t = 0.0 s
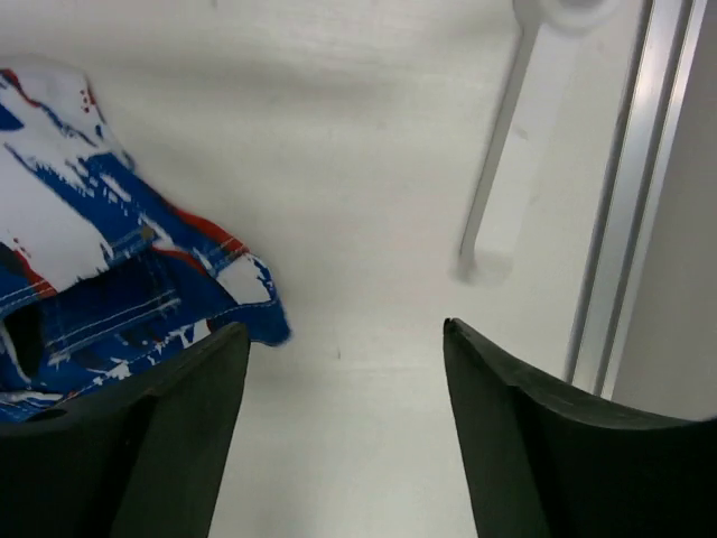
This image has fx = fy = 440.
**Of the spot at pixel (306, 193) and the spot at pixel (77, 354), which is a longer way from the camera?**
The spot at pixel (306, 193) is farther.

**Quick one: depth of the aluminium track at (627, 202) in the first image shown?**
It's roughly 330mm from the lens.

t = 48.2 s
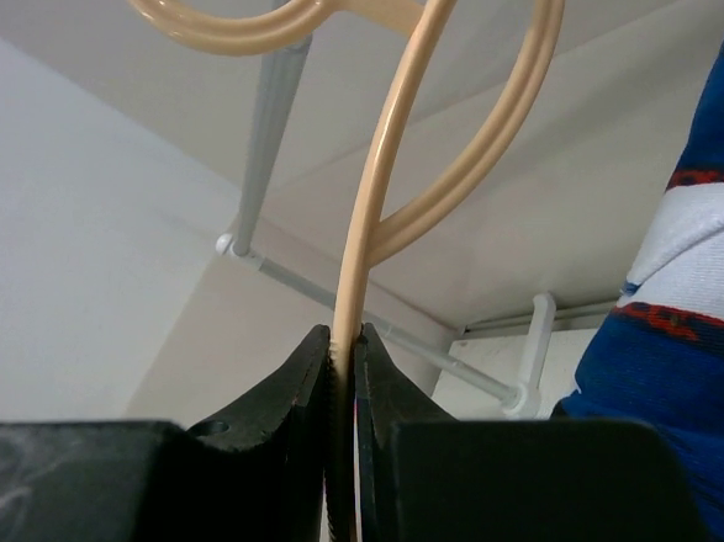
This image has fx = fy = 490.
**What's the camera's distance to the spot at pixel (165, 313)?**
It's roughly 910mm from the lens.

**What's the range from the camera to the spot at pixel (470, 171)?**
113mm, roughly.

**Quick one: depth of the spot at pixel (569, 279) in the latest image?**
Looks like 696mm.

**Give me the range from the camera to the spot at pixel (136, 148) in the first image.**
I'd estimate 268mm.

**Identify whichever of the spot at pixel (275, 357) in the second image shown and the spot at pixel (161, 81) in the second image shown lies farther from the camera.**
The spot at pixel (275, 357) in the second image shown sits farther back.

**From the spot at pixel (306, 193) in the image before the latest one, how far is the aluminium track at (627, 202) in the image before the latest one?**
They're about 240mm apart.

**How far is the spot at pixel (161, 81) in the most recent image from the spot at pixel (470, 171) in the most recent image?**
About 635mm, straight-line.

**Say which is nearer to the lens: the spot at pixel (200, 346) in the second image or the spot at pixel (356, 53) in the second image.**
the spot at pixel (356, 53) in the second image

